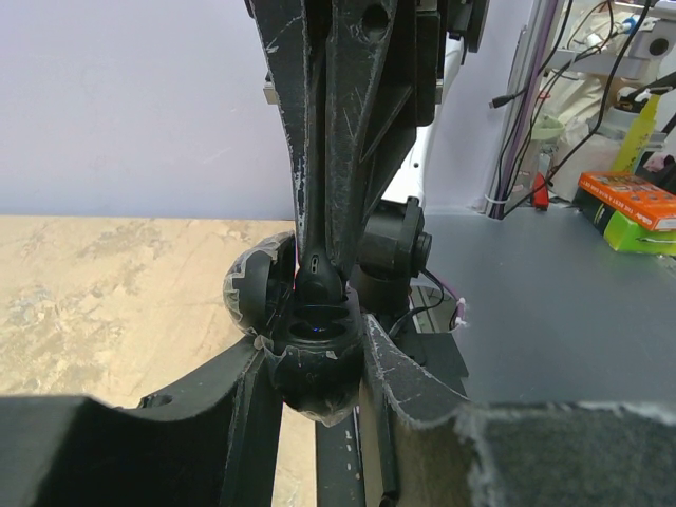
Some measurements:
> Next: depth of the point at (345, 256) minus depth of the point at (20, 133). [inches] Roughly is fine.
approximately -20 in
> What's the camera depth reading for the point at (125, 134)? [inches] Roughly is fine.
approximately 26 in
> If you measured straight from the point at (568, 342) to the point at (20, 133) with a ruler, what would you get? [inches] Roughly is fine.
approximately 33 in
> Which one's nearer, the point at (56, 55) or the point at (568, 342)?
the point at (568, 342)
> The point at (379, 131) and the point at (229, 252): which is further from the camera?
the point at (229, 252)
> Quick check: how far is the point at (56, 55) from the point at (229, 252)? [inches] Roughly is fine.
approximately 15 in
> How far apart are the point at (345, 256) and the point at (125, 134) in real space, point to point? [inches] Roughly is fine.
approximately 26 in
